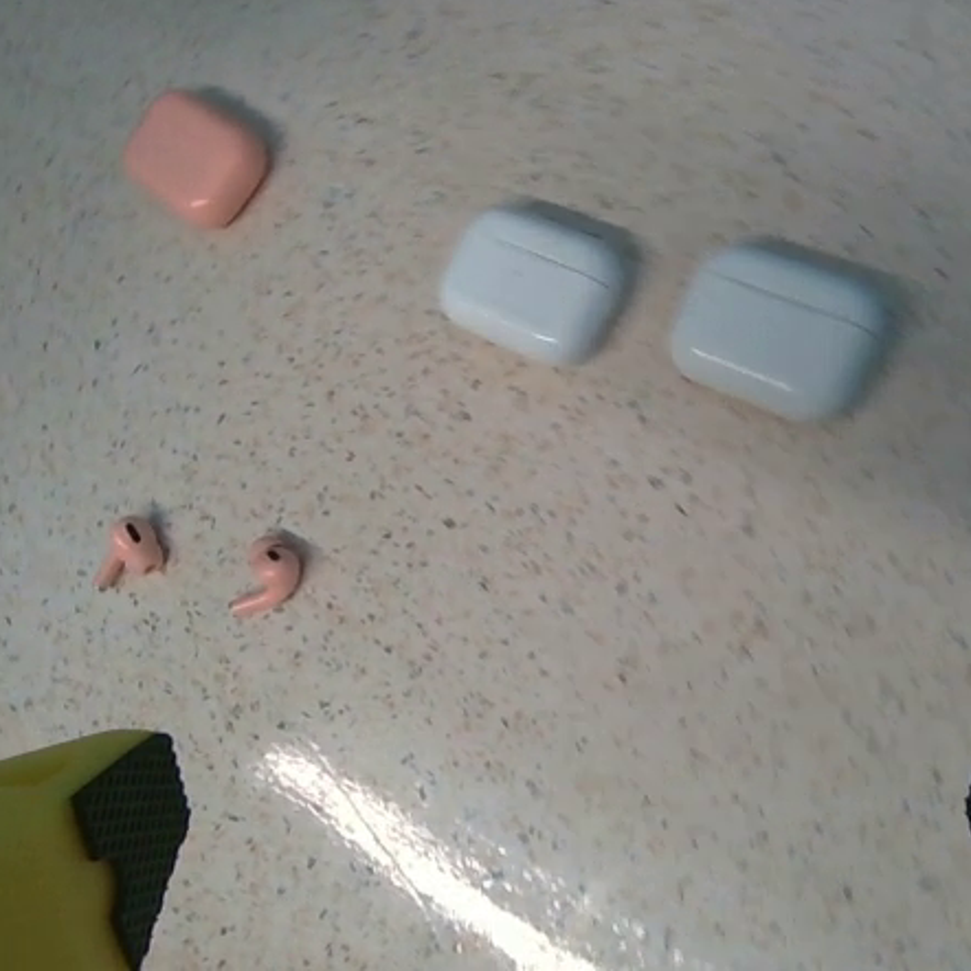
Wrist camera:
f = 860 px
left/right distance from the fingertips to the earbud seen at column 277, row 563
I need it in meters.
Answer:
Estimate: 0.098 meters to the left.
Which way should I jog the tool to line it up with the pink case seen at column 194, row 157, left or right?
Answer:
Left, I think.
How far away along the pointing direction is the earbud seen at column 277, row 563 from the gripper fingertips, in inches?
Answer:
6.9 inches in the pointing direction.
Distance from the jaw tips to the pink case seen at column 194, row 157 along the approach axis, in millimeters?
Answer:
275 millimeters more.
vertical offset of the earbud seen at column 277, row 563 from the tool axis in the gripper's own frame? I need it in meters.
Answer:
Move 0.091 meters down.
